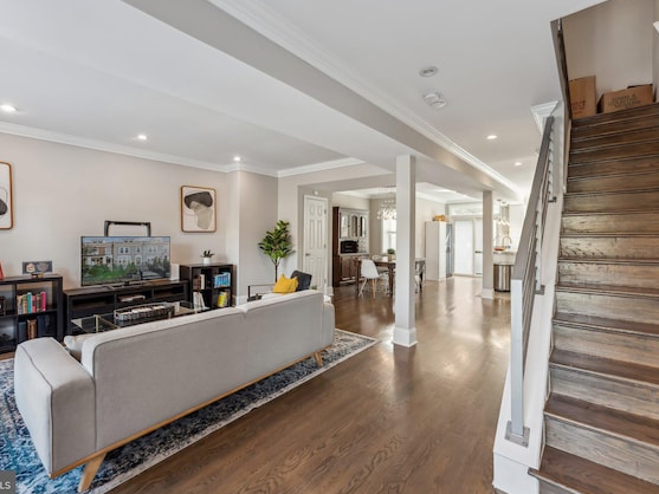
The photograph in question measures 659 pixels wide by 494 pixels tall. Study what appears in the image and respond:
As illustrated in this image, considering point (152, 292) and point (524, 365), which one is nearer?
point (524, 365)

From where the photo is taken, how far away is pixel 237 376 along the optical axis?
231 cm

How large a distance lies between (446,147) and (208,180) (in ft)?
13.2

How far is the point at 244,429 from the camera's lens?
210cm

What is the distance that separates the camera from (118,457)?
1767 millimetres

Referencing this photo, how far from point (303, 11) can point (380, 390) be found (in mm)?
2806

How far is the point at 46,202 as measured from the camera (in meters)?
3.87

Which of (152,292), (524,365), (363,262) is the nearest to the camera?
(524,365)

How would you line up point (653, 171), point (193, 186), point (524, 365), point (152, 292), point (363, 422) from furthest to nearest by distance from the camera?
1. point (193, 186)
2. point (152, 292)
3. point (653, 171)
4. point (363, 422)
5. point (524, 365)

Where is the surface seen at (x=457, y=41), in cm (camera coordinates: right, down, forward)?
(87, -141, 223)

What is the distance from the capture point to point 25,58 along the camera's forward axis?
2.27 metres

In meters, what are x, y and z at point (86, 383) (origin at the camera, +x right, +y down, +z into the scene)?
(-1.22, 0.68, 1.53)

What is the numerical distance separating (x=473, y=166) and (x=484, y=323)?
102 inches

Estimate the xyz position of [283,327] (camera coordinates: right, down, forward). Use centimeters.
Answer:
(-40, 68, 265)

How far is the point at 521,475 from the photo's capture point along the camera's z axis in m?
1.57

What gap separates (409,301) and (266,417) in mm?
2220

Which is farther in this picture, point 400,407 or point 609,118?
point 609,118

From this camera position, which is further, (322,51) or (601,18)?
(601,18)

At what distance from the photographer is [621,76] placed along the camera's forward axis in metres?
4.47

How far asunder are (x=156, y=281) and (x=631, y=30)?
7156 millimetres

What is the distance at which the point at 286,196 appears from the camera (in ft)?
20.9

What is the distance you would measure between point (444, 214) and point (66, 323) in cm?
1046

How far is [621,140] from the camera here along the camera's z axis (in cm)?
337
